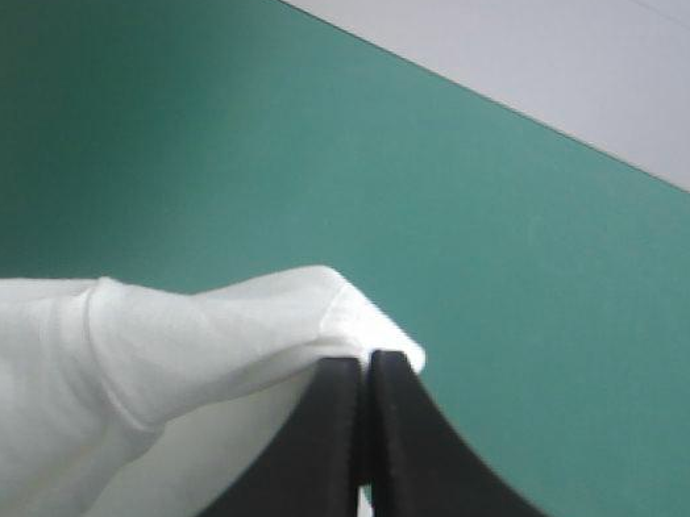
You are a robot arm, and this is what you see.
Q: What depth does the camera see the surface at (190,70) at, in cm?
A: 53.3cm.
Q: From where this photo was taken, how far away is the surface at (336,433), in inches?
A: 3.5in.
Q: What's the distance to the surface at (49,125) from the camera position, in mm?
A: 471mm.
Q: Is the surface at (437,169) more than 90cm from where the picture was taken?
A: No.
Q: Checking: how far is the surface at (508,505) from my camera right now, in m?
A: 0.073m.
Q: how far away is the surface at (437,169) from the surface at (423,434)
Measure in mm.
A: 502mm.
